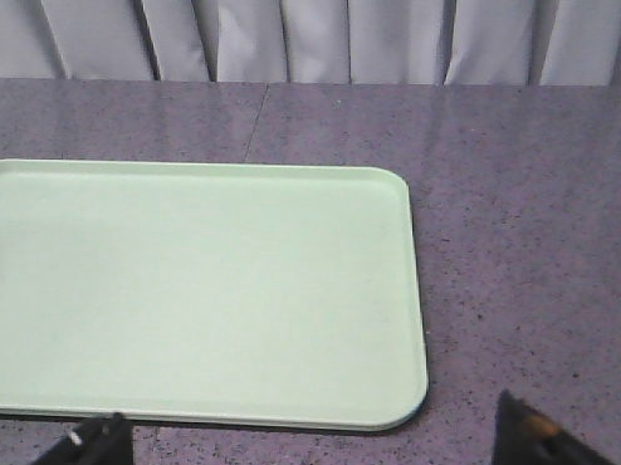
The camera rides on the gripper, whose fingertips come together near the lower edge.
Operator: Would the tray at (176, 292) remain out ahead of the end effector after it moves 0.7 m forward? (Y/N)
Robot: N
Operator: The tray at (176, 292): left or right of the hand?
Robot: left
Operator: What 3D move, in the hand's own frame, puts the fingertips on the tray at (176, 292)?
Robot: left 0.087 m, then down 0.080 m, then forward 0.294 m
